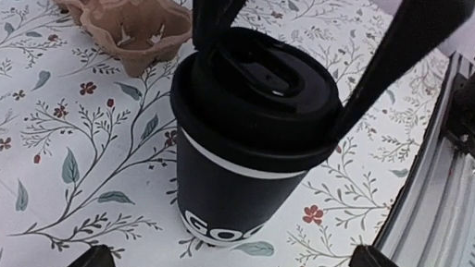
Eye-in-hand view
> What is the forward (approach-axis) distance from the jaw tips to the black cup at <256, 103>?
About 0.061 m.
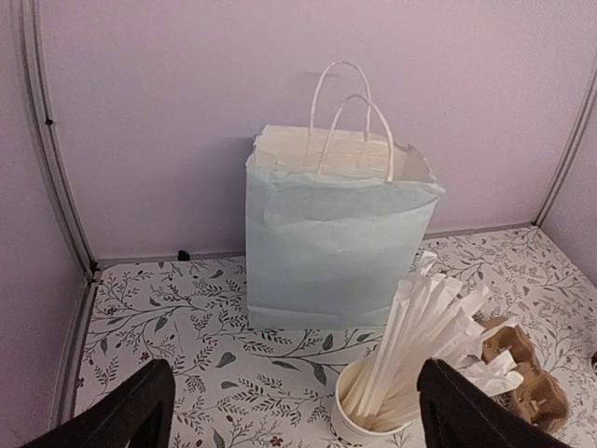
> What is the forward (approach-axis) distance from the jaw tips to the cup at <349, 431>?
About 0.085 m.
